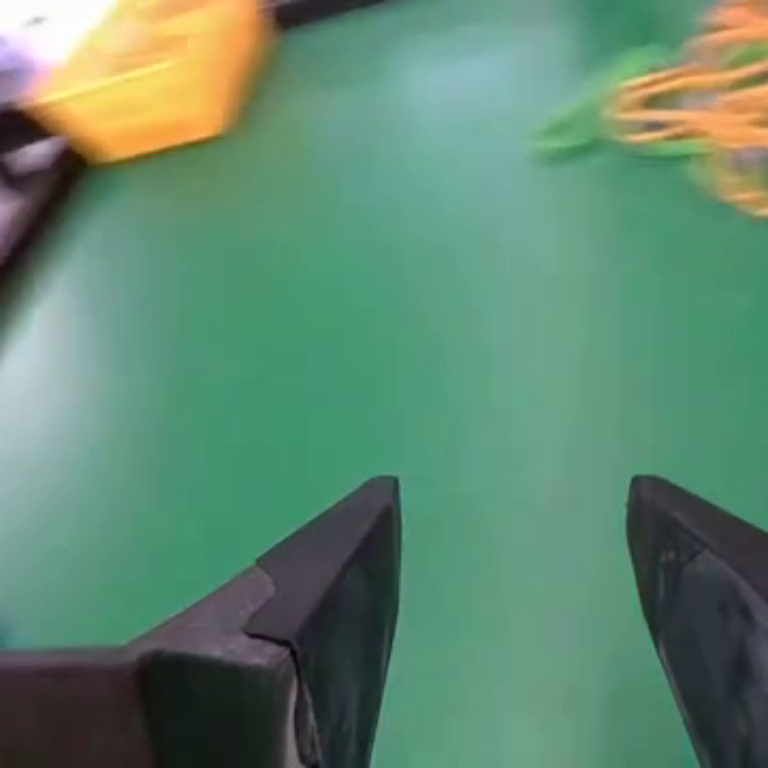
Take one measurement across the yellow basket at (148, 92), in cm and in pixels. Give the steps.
True size: about 12.8 cm
Opposite edges: (43, 81), (250, 81)
Size in pixels = 250 - 43 = 207 px
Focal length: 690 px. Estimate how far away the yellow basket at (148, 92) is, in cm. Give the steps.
Distance = focal length * true size / size in pixels = 690 * 12.8 / 207 = 42.7 cm
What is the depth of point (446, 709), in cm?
19.5
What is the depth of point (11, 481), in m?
0.308
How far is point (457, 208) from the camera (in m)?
0.328
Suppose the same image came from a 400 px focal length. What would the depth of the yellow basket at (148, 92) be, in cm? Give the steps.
Distance = focal length * true size / size in pixels = 400 * 12.8 / 207 = 24.7 cm
